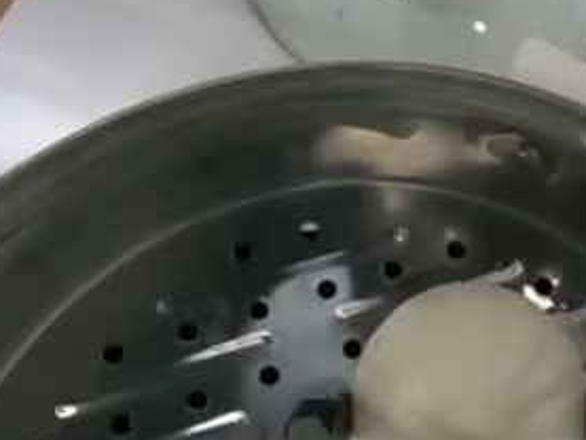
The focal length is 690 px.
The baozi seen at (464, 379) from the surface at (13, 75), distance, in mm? My estimate is 355 mm.
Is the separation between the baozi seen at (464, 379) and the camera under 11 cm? no
